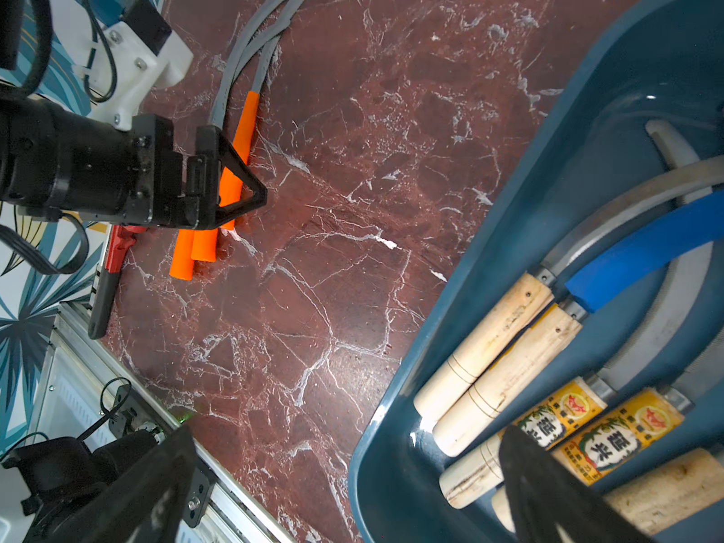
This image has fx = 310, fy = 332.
Do you know how far the fingertips are from the blue blade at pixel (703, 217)?
Answer: 237 mm.
How far left or right should I steer the arm to line up with the orange-handled sickle at pixel (203, 240)?
Answer: 164 mm left.
Distance from the end of the fingers to the shallow dark teal plastic tray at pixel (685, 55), please.
Answer: 253 mm.
How far must the jaws travel forward to reach the level of the orange-handled sickle at pixel (203, 240)?
Answer: 261 mm.
